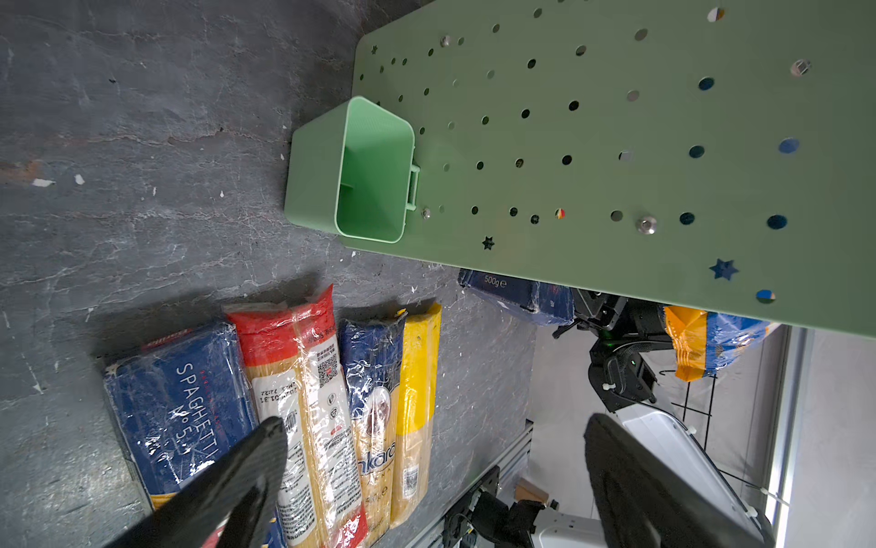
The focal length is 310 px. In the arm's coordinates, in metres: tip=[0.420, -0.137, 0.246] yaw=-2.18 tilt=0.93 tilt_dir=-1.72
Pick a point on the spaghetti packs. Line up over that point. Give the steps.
Spaghetti packs: at (304, 379)
Going straight down, the gripper lands at: (205, 309)
Gap right in the image: about 0.062 m
Gap up in the image: about -0.068 m
Image right, in the arm's axes = (cos(yaw), sin(yaw)) = (cos(-2.18), sin(-2.18)) = (-0.572, -0.820)
Image up, in the arm's axes = (-sin(yaw), cos(yaw)) = (0.820, -0.572)
Move = gap right * image right + gap up * image up = 0.062 * (-0.572, -0.820) + (-0.068) * (0.820, -0.572) = (-0.091, -0.012) m
Goal = tip + move = (0.420, -0.137) + (-0.091, -0.012) = (0.329, -0.149) m
Distance to move = sqrt((-0.091)^2 + (-0.012)^2) = 0.092 m
Lined up before the move (within 0.02 m)? 0.092 >= 0.02, so no
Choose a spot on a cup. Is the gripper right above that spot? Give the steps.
Cup: at (370, 170)
Going straight down, the gripper lands at: (205, 309)
Gap right in the image: about 0.110 m
Gap up in the image: about 0.107 m
Image right, in the arm's axes = (cos(yaw), sin(yaw)) = (cos(-2.18), sin(-2.18)) = (-0.572, -0.820)
Image up, in the arm's axes = (-sin(yaw), cos(yaw)) = (0.820, -0.572)
Move = gap right * image right + gap up * image up = 0.110 * (-0.572, -0.820) + 0.107 * (0.820, -0.572) = (0.025, -0.151) m
Goal = tip + move = (0.420, -0.137) + (0.025, -0.151) = (0.445, -0.288) m
Distance to move = sqrt(0.025^2 + (-0.151)^2) = 0.153 m
Lined up (within 0.02 m)? 0.153 >= 0.02, so no
